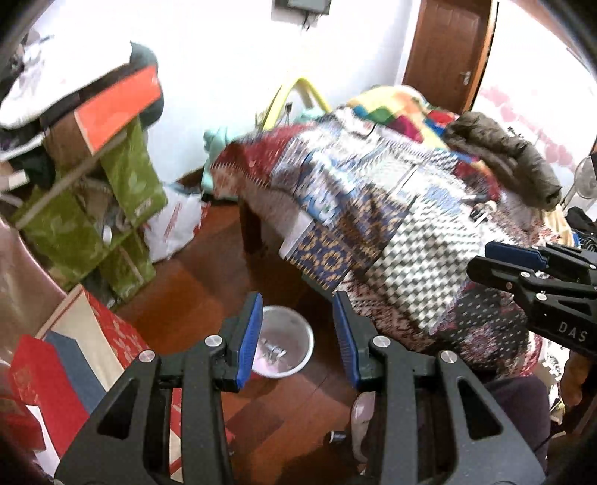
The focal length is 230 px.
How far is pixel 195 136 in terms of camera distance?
0.974 meters

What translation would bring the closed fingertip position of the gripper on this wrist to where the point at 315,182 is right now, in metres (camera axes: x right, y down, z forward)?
(0.032, -0.149, 0.312)

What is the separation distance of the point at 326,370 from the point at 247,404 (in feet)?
0.894

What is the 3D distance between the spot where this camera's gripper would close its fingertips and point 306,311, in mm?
676

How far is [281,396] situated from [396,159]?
785mm

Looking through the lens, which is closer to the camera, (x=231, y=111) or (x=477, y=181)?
(x=477, y=181)

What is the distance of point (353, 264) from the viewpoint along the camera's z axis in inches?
18.57

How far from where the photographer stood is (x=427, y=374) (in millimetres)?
62

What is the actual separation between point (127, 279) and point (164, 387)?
819mm

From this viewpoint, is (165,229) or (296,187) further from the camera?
(165,229)

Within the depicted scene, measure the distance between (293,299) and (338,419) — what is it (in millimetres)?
452

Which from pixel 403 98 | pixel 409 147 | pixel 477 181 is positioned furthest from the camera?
pixel 403 98

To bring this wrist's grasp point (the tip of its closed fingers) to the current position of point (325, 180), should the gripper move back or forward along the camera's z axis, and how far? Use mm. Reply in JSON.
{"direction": "forward", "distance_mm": 315}

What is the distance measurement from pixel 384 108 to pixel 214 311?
103.0 cm

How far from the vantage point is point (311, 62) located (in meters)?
1.190

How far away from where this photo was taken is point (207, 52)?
0.707 metres

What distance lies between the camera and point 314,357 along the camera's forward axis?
26.35 inches

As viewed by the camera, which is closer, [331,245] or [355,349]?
[355,349]

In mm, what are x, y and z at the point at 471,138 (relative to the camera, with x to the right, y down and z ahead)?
(690, -408, 654)

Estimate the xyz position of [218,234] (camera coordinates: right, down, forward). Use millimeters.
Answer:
(-346, -26, 944)

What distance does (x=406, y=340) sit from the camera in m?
0.425

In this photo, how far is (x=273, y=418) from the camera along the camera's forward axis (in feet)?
1.735

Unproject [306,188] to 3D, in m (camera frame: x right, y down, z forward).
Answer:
(0.014, -0.104, 0.451)

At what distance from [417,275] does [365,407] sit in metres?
0.447

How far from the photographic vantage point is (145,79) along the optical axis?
324 millimetres

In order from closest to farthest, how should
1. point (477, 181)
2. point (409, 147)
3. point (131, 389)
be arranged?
1. point (131, 389)
2. point (477, 181)
3. point (409, 147)

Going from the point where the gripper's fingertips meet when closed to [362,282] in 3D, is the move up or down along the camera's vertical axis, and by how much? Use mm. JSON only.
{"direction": "down", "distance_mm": 53}
